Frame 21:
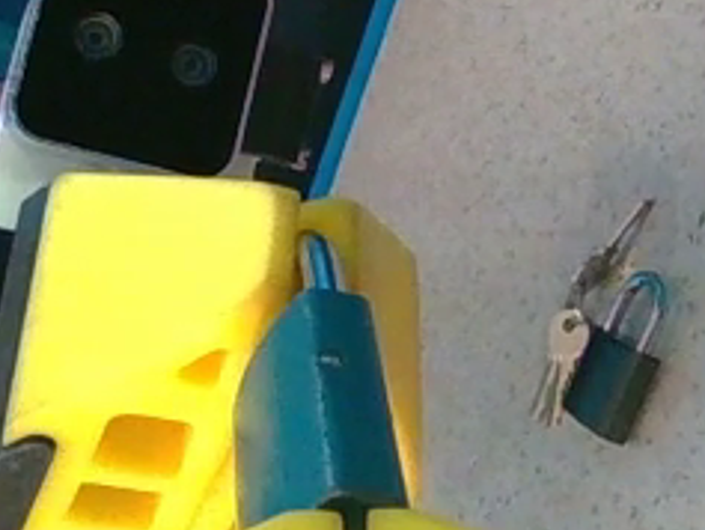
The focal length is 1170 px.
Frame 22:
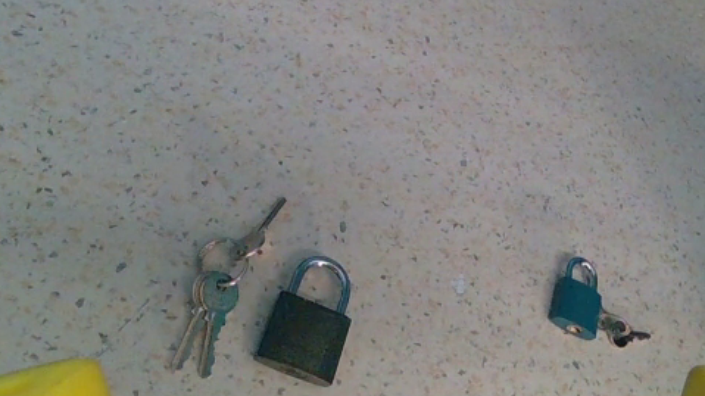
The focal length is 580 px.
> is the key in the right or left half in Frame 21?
right
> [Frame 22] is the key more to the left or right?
left
